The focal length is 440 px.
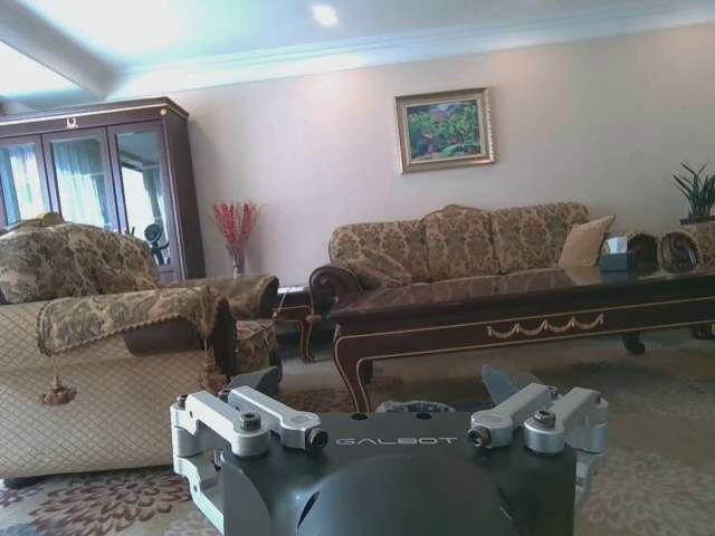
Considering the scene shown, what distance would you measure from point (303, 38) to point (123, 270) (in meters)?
2.500

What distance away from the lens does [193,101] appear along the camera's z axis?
12.100 feet

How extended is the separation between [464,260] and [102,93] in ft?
10.834

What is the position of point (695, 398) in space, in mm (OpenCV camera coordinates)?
(1320, 485, 1710)

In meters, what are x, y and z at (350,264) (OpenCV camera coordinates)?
(-0.060, -0.070, 2.929)

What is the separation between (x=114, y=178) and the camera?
3.330 m

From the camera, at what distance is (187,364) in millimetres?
1477

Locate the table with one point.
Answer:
(526,318)

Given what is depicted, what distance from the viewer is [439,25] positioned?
3522mm

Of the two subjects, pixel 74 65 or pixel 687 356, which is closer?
pixel 687 356

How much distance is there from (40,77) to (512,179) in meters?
3.715

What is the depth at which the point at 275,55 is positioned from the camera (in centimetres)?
363.5

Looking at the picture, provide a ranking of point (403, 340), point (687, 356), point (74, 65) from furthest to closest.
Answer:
point (74, 65), point (687, 356), point (403, 340)

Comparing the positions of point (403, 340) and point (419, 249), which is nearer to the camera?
point (403, 340)

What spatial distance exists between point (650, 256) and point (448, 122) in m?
1.817

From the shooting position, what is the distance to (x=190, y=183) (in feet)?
11.808

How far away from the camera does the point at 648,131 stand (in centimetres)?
359.6

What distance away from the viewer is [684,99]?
357.9cm
